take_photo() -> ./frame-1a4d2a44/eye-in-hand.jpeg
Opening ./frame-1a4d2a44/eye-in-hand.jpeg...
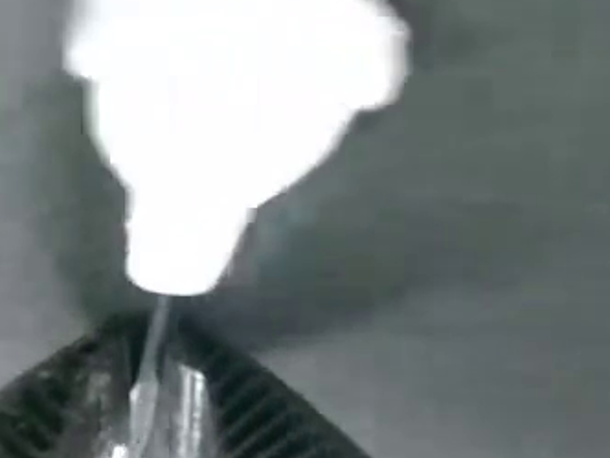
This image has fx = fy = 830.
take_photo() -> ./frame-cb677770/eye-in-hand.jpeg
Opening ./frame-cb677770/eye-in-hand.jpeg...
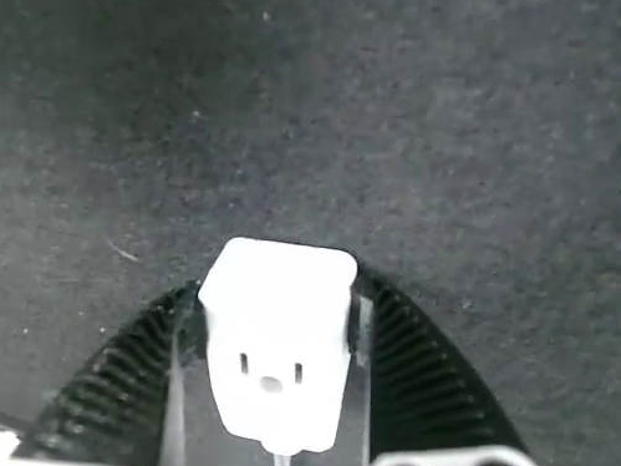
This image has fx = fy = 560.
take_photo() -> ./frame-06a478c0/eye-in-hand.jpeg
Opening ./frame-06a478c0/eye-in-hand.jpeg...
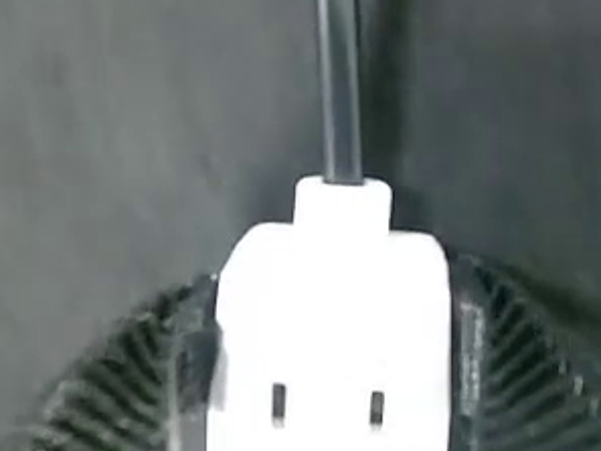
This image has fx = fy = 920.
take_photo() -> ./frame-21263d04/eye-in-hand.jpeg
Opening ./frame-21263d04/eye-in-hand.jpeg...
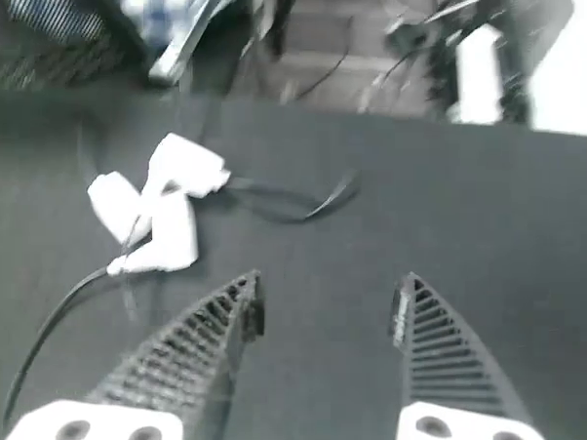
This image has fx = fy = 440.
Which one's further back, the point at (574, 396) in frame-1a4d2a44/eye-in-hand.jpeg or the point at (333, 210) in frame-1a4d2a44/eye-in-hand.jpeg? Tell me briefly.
Looks like the point at (574, 396) in frame-1a4d2a44/eye-in-hand.jpeg.
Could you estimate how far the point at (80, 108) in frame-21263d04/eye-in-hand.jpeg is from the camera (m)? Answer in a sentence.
It's roughly 0.393 metres from the lens.
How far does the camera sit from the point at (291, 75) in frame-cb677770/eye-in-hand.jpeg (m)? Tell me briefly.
Looks like 0.100 metres.
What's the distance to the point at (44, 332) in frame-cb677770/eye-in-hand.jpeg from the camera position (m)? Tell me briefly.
0.166 metres or so.
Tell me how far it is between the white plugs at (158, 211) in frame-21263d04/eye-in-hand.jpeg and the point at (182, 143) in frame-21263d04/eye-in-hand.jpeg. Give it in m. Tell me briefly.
Roughly 0.062 metres.
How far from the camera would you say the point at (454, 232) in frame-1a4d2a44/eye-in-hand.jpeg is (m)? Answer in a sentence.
The depth is 0.106 metres.
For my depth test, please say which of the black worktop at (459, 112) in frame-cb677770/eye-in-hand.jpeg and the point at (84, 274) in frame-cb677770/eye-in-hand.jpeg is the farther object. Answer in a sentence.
The point at (84, 274) in frame-cb677770/eye-in-hand.jpeg is the farther one.
